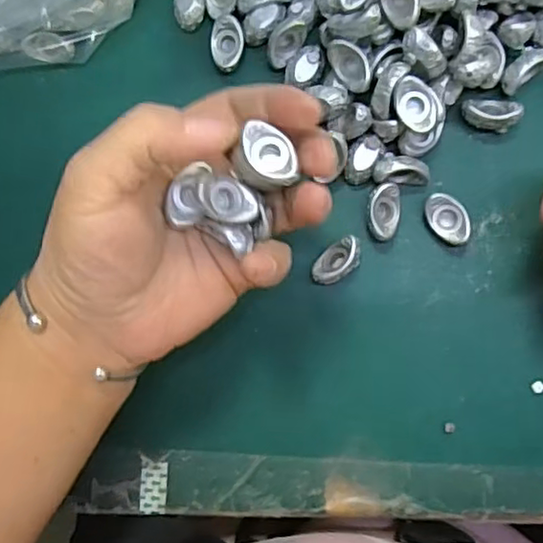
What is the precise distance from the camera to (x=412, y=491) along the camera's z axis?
0.29 m

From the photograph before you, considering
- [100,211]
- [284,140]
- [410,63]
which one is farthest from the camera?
[410,63]

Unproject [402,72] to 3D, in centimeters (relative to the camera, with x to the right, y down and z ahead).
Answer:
(6.0, -9.1, 27.6)

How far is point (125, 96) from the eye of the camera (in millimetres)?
320

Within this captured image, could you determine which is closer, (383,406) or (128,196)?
(128,196)

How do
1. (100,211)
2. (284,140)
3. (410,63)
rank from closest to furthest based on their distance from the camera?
(100,211) → (284,140) → (410,63)

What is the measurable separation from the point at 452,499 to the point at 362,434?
4.9 cm

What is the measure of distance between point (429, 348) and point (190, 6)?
205 mm

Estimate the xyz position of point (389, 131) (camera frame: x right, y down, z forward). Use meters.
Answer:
(0.055, -0.066, 0.284)

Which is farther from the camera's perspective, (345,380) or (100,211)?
(345,380)

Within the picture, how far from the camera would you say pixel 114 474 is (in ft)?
0.98

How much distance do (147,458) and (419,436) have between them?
130mm

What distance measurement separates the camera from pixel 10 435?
225 millimetres

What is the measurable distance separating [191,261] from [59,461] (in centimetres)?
9.1

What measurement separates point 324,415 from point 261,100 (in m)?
0.15

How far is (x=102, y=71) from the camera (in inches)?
12.45

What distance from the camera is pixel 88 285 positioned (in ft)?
0.70

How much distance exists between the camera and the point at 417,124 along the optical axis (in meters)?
0.27

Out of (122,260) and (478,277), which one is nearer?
(122,260)

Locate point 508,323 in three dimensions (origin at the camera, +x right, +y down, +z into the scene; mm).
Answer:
(111, 24, 291)

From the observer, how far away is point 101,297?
0.22 metres

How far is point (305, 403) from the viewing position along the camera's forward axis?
0.970 feet

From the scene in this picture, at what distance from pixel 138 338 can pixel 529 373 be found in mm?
181
